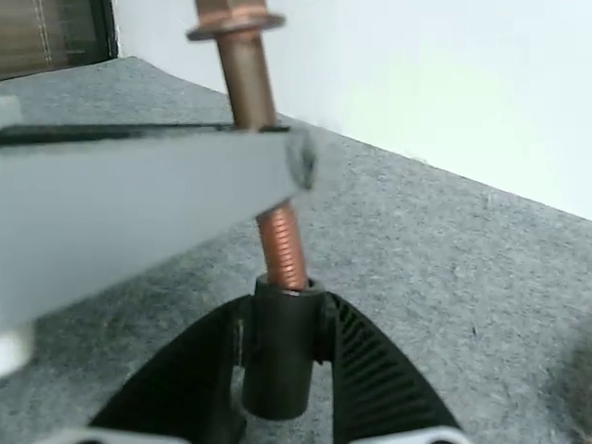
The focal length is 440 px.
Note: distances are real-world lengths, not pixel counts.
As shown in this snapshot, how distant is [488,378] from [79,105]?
522mm

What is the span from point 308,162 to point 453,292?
238 mm

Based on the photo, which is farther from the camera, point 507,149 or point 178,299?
point 507,149

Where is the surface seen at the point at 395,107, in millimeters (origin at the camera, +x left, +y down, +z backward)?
(-107, -124, -473)

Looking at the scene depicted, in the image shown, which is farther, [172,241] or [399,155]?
[399,155]

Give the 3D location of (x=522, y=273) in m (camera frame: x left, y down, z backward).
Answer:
(-0.173, 0.039, -0.334)

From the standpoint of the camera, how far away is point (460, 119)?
1.439 ft

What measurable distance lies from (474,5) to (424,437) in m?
0.414

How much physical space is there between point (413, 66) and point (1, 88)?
505mm

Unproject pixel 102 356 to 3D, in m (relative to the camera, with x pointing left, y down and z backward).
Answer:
(0.106, 0.073, -0.244)

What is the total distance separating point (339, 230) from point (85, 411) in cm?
21.7

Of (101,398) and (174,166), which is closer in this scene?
(174,166)

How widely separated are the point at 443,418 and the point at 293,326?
0.156ft

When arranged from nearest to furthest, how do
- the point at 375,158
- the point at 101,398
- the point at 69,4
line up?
the point at 101,398 → the point at 375,158 → the point at 69,4

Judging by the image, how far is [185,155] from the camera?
7.4 centimetres

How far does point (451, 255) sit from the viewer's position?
34.5 centimetres

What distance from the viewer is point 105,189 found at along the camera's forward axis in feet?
0.208

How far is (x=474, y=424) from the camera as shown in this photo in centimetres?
22.6

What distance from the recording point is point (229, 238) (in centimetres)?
34.0

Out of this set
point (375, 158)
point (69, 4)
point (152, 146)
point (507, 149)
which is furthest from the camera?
point (69, 4)

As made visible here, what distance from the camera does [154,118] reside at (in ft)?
1.705

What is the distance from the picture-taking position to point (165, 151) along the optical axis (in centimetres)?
7.1

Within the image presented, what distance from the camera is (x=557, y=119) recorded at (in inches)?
15.39
